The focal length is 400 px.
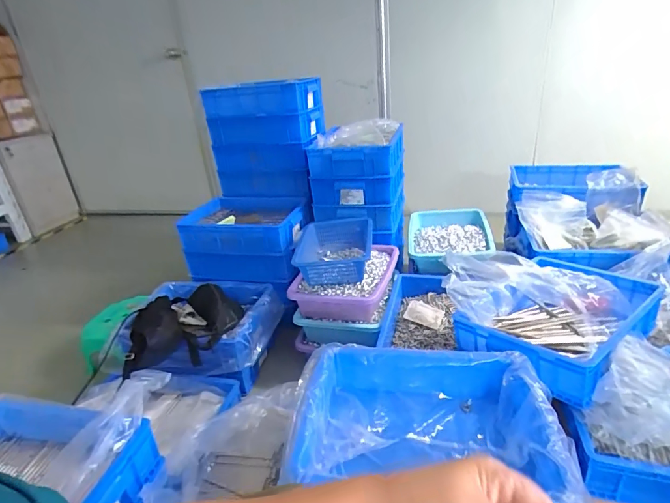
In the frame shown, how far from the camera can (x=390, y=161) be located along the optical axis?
1.30m

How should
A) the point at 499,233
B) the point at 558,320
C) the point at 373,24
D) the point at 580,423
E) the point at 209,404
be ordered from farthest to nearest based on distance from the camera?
the point at 499,233, the point at 373,24, the point at 209,404, the point at 558,320, the point at 580,423

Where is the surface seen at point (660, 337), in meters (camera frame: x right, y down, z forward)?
(0.795, 0.211, 0.970)

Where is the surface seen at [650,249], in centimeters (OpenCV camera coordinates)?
(85.4, -0.6, 107.6)

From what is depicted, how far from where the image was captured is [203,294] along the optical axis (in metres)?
1.24

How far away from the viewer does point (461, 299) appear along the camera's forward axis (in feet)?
3.03

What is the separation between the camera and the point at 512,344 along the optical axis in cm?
83.7

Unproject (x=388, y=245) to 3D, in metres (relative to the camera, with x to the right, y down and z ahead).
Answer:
(0.189, -0.022, 1.399)

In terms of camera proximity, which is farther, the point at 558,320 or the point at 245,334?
the point at 245,334

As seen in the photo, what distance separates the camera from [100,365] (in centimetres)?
122.0

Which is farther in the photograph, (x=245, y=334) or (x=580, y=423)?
(x=245, y=334)

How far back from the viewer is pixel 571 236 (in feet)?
4.02

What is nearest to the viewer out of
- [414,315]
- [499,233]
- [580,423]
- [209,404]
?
[580,423]

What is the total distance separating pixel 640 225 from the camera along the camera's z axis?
111.9cm

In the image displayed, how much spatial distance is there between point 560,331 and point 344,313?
0.55 meters

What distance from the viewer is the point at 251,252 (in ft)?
4.55

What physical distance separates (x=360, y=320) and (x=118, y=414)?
25.85 inches

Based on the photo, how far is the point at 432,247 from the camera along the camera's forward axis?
1406mm

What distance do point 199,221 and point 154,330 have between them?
0.47 m

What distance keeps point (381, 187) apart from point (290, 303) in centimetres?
52.0

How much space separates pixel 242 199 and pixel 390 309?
2.542 ft

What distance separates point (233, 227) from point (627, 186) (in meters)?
1.31

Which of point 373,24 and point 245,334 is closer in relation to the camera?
point 245,334
